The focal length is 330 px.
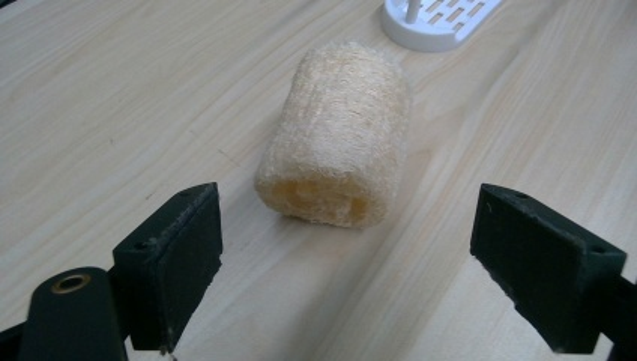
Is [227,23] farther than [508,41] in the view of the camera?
Yes

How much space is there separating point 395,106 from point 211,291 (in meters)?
0.125

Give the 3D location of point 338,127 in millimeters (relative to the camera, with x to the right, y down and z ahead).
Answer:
(9, -21, 130)

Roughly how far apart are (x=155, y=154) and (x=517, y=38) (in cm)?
26.5

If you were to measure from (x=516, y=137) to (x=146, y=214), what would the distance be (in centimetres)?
22.1

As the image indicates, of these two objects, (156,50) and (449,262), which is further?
(156,50)

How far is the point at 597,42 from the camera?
23.3cm

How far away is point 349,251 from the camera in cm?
16.6

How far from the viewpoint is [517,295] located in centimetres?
7.8

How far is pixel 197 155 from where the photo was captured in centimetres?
19.9

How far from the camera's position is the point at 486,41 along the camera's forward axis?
237 mm

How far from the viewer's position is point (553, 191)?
17.7 centimetres

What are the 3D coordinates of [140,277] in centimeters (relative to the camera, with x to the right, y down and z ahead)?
(-3.4, 1.9, 6.2)

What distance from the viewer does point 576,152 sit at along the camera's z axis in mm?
188

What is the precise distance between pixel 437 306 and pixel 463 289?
0.050 feet

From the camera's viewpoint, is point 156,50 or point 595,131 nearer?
point 595,131

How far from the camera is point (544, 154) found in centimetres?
18.9
